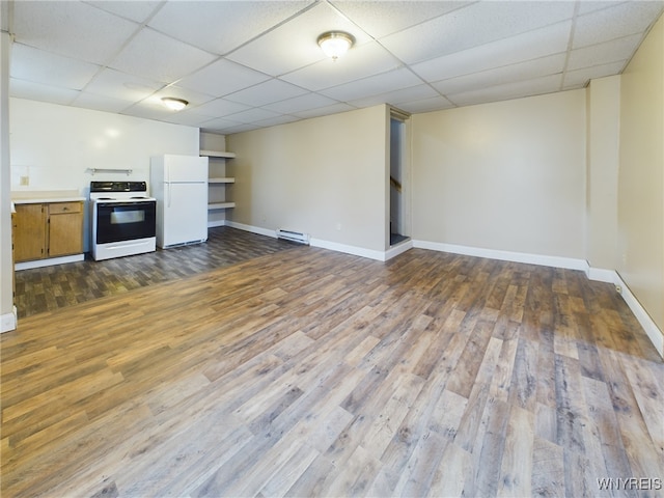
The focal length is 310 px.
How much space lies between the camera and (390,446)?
1.45 m

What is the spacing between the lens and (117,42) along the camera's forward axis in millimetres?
2670

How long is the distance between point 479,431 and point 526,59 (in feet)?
11.0

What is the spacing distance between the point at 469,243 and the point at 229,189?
5.84 meters

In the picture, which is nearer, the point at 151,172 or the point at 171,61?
the point at 171,61

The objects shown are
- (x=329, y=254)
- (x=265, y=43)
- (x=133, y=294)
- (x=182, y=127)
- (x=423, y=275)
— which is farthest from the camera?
(x=182, y=127)

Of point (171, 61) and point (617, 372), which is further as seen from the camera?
point (171, 61)

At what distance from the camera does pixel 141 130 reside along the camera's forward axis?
5.66 metres

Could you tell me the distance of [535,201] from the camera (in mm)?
4457

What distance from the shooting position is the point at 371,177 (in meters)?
4.96

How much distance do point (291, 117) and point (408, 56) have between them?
10.4ft

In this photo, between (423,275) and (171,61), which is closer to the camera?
(171,61)

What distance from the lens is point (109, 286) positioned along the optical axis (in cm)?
362

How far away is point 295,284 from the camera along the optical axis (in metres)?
3.78

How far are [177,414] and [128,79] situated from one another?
379 cm

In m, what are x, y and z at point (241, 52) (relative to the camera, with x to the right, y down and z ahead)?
(-0.84, -1.82, 2.86)

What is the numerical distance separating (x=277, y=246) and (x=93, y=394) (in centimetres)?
424

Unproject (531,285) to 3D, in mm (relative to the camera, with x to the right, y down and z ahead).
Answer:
(2382, 439, 3682)

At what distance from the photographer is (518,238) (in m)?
4.68

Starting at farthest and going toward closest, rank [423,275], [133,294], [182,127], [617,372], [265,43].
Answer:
[182,127] > [423,275] > [133,294] > [265,43] > [617,372]

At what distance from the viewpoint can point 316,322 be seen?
2.77m

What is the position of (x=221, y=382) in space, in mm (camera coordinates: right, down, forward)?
(-690, 833, 1929)

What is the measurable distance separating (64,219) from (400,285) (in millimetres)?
4815
